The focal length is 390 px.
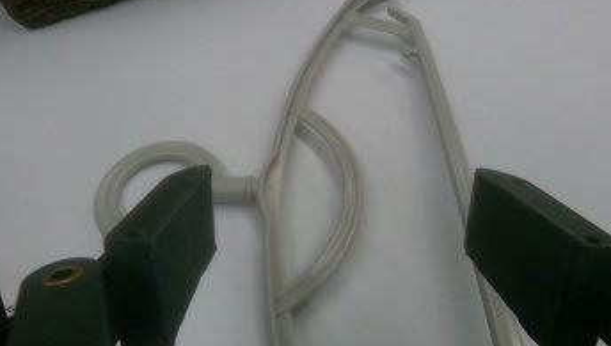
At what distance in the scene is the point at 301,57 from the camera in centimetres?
27.4

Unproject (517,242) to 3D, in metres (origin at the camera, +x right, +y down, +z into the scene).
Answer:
(0.046, 0.015, 0.083)

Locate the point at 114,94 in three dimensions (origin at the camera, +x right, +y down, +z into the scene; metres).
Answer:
(-0.122, -0.050, 0.243)

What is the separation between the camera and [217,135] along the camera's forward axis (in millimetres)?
227

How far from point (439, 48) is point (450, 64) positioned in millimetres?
18

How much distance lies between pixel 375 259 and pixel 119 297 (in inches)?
5.30

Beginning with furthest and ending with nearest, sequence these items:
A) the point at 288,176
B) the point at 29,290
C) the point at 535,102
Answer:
the point at 535,102, the point at 288,176, the point at 29,290

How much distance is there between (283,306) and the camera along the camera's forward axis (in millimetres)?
162

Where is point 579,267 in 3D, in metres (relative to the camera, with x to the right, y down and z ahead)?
(0.049, 0.017, 0.069)

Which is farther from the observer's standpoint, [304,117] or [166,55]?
[166,55]

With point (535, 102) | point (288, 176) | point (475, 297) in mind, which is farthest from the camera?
point (535, 102)

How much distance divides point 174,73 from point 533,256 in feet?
0.79

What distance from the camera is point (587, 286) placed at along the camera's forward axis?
7.0 cm

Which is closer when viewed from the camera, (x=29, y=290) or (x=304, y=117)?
(x=29, y=290)

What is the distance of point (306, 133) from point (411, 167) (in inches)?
2.50

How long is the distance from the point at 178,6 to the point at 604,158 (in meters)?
0.32

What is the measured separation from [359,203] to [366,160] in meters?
0.03

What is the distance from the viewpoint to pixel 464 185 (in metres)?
0.21

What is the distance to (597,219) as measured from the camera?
0.664 ft

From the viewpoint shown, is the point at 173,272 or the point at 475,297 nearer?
the point at 173,272

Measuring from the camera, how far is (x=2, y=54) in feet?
0.86

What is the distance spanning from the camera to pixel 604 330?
0.07 meters

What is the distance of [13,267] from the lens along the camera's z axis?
176 millimetres
